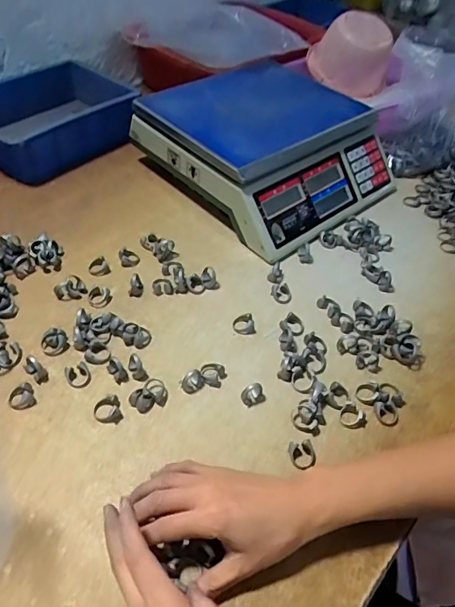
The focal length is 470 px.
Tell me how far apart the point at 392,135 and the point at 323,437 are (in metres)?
0.57

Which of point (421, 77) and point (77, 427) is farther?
point (421, 77)

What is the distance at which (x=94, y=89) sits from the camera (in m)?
0.82

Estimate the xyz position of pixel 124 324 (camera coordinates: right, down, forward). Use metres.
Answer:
(-0.109, 0.022, 0.498)

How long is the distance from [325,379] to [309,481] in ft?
0.43

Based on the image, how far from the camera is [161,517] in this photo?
0.34m

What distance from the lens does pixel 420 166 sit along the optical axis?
76.5 centimetres

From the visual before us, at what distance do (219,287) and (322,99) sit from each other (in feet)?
1.17

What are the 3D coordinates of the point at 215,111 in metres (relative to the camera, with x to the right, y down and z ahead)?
(-0.017, -0.271, 0.659)

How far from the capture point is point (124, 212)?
2.155ft

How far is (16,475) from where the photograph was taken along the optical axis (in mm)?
394

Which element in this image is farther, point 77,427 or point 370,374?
point 370,374

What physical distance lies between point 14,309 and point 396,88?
687 mm

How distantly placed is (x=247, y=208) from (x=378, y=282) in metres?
0.19

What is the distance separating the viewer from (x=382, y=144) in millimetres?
766

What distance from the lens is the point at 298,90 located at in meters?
0.72

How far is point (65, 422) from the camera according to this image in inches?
16.96

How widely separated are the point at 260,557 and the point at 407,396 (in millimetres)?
229

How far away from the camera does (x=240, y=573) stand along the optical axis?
0.33 meters

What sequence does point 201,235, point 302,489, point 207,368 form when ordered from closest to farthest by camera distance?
point 302,489
point 207,368
point 201,235

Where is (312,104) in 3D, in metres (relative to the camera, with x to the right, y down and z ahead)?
(0.124, -0.291, 0.682)

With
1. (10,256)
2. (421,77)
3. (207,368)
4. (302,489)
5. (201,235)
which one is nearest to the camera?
(302,489)

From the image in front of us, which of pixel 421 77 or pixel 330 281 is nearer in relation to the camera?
pixel 330 281
